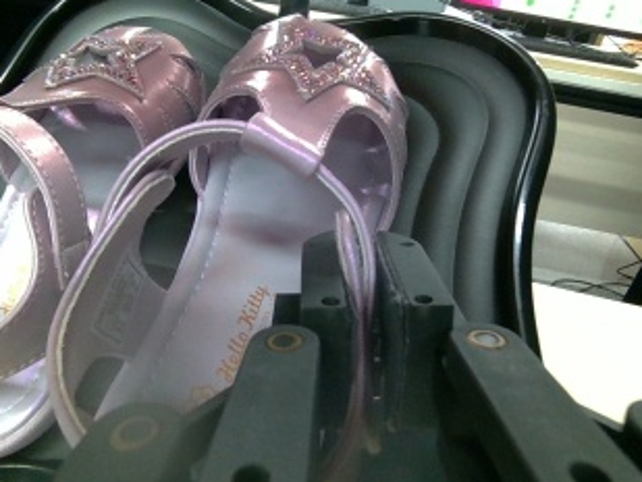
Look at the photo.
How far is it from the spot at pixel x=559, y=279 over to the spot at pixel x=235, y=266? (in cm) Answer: Around 164 cm.
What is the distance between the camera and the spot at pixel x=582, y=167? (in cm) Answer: I'd say 131 cm.
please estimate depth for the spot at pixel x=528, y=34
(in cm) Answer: Close to 139 cm.
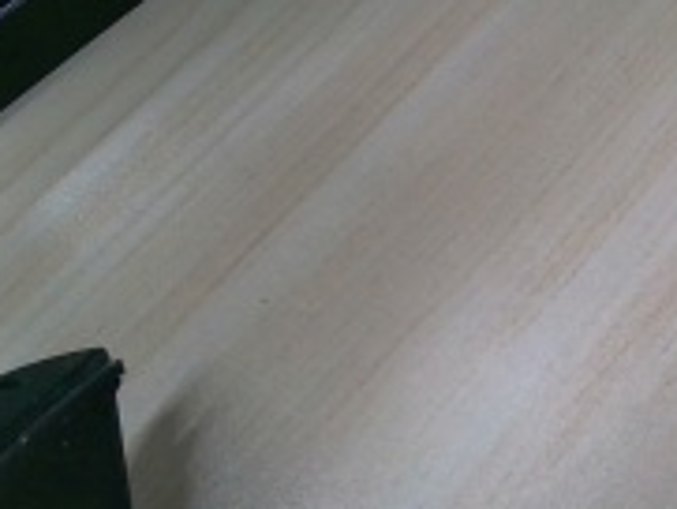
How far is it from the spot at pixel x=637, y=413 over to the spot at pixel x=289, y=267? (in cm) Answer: Around 5 cm.
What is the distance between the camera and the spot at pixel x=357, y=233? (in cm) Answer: I'd say 12 cm.
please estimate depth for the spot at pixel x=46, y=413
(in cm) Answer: Close to 7 cm.
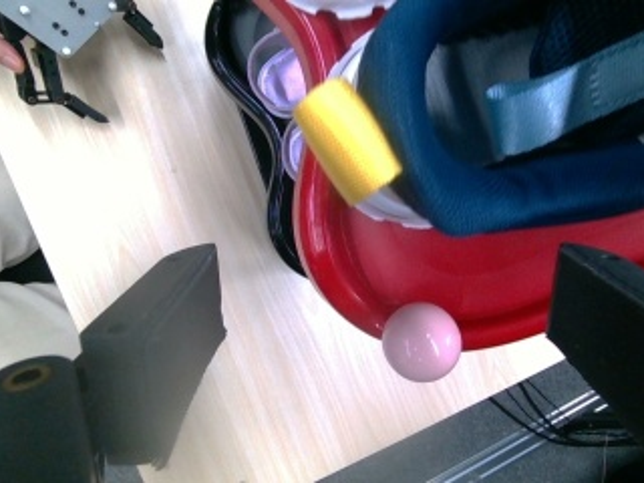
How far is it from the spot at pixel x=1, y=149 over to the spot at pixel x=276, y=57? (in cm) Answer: Around 30 cm.
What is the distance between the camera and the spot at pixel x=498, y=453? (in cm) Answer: I'd say 127 cm.
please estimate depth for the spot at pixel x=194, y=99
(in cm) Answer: Close to 47 cm.
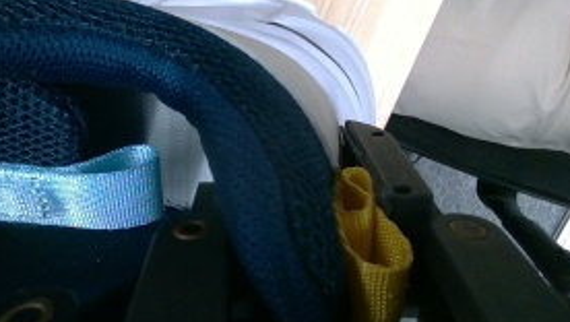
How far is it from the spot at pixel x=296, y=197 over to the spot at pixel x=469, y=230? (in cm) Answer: Around 3 cm.
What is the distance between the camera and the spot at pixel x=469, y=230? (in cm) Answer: I'd say 8 cm.
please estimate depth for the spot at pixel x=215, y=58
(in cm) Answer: Close to 8 cm.
